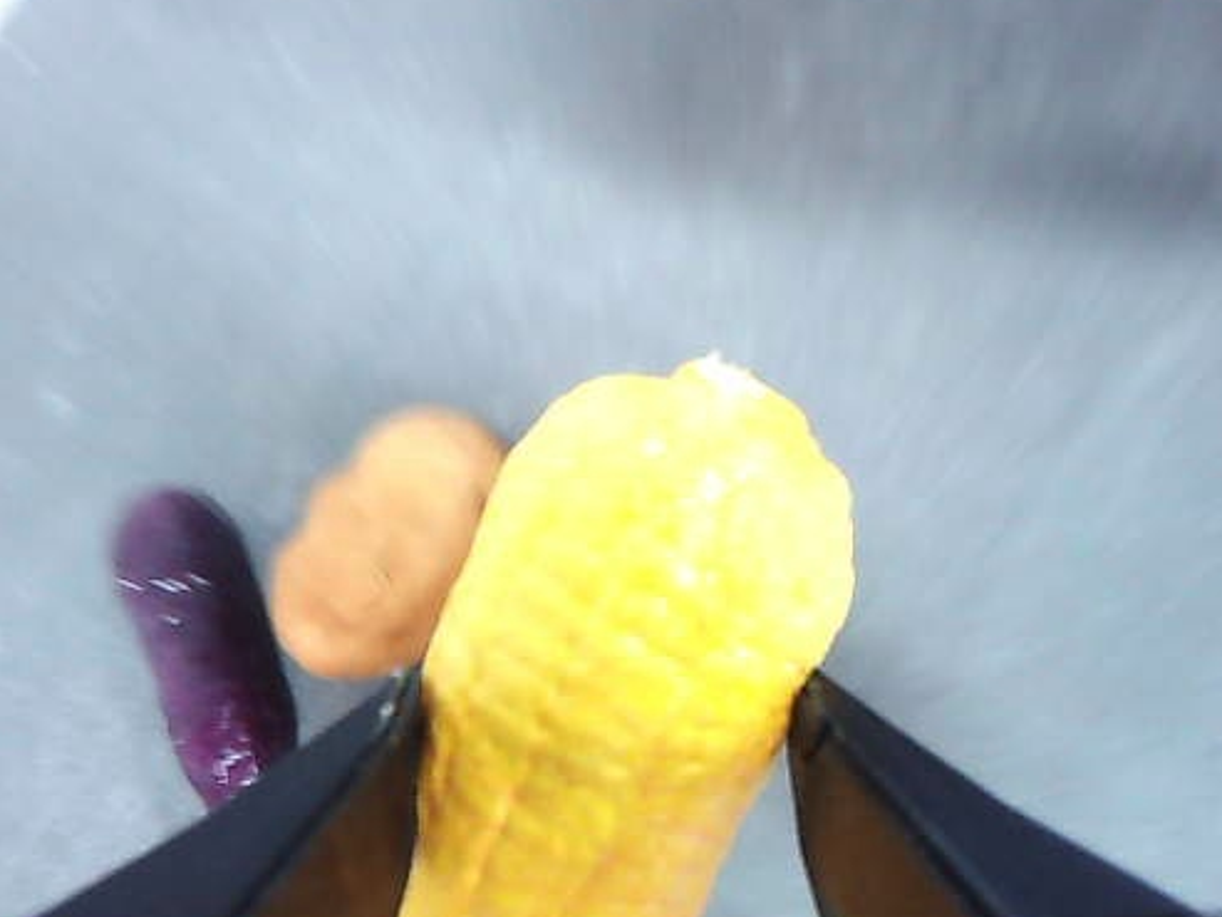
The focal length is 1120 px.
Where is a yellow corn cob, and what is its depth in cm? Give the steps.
Position in the image: (650, 591)
Endpoints: (425, 668), (749, 800)
Apparent size = √((749 − 425)² + (800 − 668)²) = 350 px
Actual size ≈ 3.6 cm
Distance from the camera = focal length × actual size ÷ apparent size = 1120 × 3.6 ÷ 350 = 11.5 cm
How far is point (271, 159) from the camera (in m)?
0.506
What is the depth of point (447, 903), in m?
0.081
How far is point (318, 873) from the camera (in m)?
0.082
